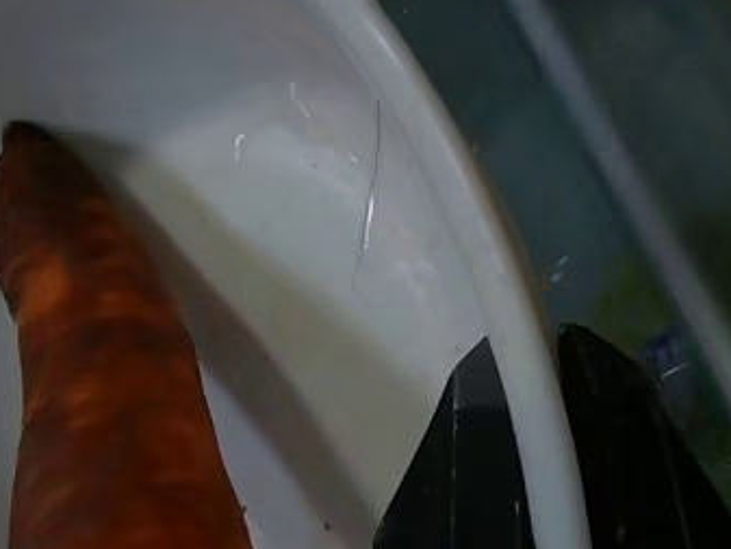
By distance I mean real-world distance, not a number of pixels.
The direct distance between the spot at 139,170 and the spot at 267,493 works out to 55 millimeters.
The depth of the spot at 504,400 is 74 millimeters.
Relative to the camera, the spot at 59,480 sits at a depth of 112 millimeters.
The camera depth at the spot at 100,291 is 125 millimeters.
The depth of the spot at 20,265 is 134 millimeters.
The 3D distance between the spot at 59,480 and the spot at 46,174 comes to 51 millimeters.
